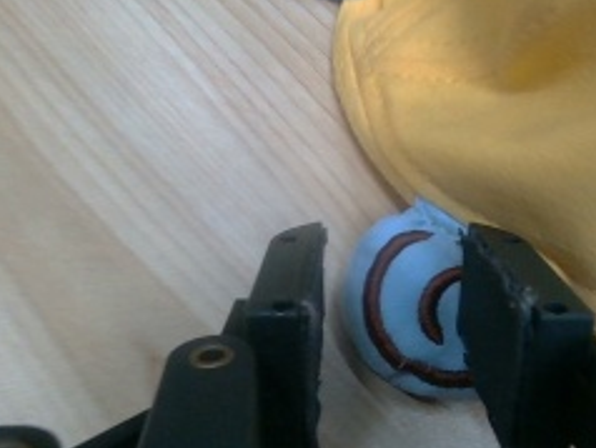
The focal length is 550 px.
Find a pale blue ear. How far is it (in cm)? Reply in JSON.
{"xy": [404, 269], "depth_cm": 10.1}
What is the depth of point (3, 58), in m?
0.129
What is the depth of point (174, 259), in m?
0.119
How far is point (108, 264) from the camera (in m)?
0.115
